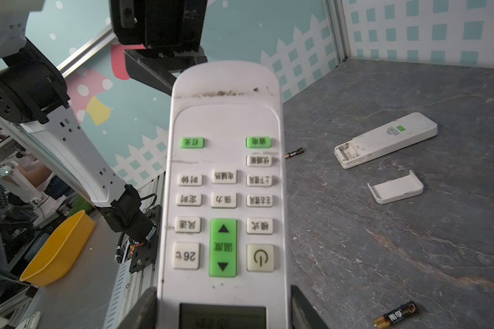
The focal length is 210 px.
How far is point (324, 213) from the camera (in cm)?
34.1
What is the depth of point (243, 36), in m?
0.661
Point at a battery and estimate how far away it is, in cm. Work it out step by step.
Position in the image: (406, 310)
Endpoints: (375, 326), (416, 305)
Size in pixels = sqrt((416 - 375)**2 + (326 - 305)**2) = 46 px
Physical size ~ 4.3 cm
Distance from the camera = focal length * physical size / size in pixels = 210 * 4.3 / 46 = 19.6 cm
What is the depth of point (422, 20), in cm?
46.3
